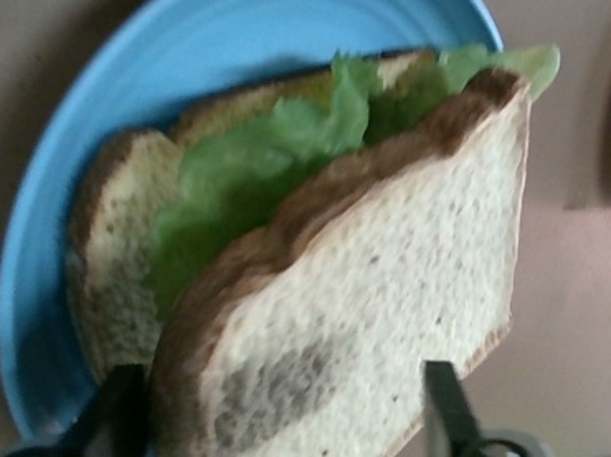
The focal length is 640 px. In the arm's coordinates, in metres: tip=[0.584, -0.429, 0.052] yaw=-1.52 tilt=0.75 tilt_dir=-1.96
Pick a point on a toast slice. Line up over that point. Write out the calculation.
Toast slice: pixel (298, 340)
Where the gripper would land: (287, 390)
Error right in the picture ≈ 0.003 m
Error up in the picture ≈ 0.016 m
Picture right, in the arm's axes = (cos(yaw), sin(yaw)) = (cos(-1.52), sin(-1.52)) = (0.051, -0.999)
Picture up, in the arm's axes = (-sin(yaw), cos(yaw)) = (0.999, 0.051)
Move = error right · picture right + error up · picture up = 0.003 · (0.051, -0.999) + 0.016 · (0.999, 0.051) = (0.016, -0.002) m
Goal = tip + move = (0.584, -0.429) + (0.016, -0.002) = (0.600, -0.431) m
Length of the move = √(0.016² + (-0.002)²) = 0.016 m
Lined up to begin with (within 0.02 m)? 0.016 < 0.02, so yes
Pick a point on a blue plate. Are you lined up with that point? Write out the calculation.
Blue plate: pixel (286, 0)
Where the gripper would land: (287, 390)
Error right in the picture ≈ 0.046 m
Error up in the picture ≈ 0.088 m
Picture right, in the arm's axes = (cos(yaw), sin(yaw)) = (cos(-1.52), sin(-1.52)) = (0.051, -0.999)
Picture up, in the arm's axes = (-sin(yaw), cos(yaw)) = (0.999, 0.051)
Move = error right · picture right + error up · picture up = 0.046 · (0.051, -0.999) + 0.088 · (0.999, 0.051) = (0.090, -0.041) m
Goal = tip + move = (0.584, -0.429) + (0.090, -0.041) = (0.674, -0.470) m
Length of the move = √(0.090² + (-0.041)²) = 0.099 m
Lined up (within 0.02 m)? 0.099 ≥ 0.02, so no
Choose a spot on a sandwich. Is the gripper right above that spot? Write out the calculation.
Sandwich: pixel (279, 253)
Where the gripper would land: (287, 390)
Error right in the picture ≈ 0.002 m
Error up in the picture ≈ 0.038 m
Picture right, in the arm's axes = (cos(yaw), sin(yaw)) = (cos(-1.52), sin(-1.52)) = (0.051, -0.999)
Picture up, in the arm's axes = (-sin(yaw), cos(yaw)) = (0.999, 0.051)
Move = error right · picture right + error up · picture up = 0.002 · (0.051, -0.999) + 0.038 · (0.999, 0.051) = (0.038, 0.000) m
Goal = tip + move = (0.584, -0.429) + (0.038, 0.000) = (0.622, -0.429) m
Length of the move = √(0.038² + 0.000²) = 0.038 m
Lined up (within 0.02 m)? 0.038 ≥ 0.02, so no
